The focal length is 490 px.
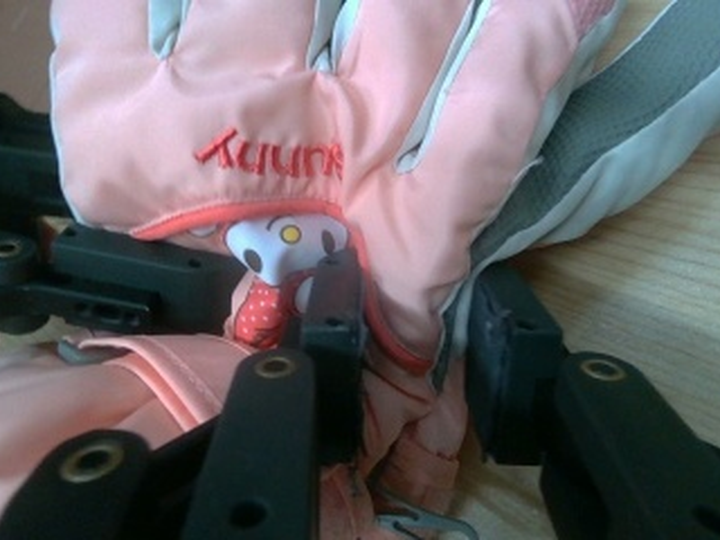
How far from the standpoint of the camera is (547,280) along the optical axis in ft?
0.398

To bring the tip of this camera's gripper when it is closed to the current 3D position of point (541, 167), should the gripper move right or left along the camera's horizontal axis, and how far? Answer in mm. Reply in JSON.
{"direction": "right", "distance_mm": 24}

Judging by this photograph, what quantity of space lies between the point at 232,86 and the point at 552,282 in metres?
0.086

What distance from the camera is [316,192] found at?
0.309 feet

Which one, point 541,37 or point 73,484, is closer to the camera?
point 73,484

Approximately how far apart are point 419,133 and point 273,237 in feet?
0.107

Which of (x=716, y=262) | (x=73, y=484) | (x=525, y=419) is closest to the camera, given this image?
(x=73, y=484)

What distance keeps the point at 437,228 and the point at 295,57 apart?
4.0 cm

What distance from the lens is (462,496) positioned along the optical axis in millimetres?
97

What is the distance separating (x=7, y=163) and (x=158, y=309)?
0.055m

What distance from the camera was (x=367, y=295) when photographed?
0.293 ft

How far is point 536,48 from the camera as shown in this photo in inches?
2.99

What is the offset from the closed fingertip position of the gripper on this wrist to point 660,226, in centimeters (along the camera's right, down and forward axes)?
(6.1, -1.7, 0.1)

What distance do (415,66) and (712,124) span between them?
5.1 centimetres

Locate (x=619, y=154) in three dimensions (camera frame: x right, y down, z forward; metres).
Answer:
(0.043, -0.019, 0.081)

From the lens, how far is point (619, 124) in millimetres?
82

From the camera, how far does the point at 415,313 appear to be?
88 mm

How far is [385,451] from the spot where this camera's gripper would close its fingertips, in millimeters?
35

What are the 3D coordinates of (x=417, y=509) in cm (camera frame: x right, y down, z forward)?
(1.1, 4.6, 9.3)

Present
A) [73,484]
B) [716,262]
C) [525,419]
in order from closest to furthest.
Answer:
[73,484]
[525,419]
[716,262]

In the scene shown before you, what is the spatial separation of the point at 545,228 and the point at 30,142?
11.7 cm

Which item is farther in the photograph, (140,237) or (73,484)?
(140,237)

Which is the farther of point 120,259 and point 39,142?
point 39,142

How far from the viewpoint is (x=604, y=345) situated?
0.110 metres

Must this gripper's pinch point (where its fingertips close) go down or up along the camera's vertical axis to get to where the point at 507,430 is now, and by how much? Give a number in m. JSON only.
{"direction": "down", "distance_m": 0.018}

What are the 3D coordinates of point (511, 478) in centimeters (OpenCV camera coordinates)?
(3.4, 4.7, 10.9)

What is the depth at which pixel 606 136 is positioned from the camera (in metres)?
0.082
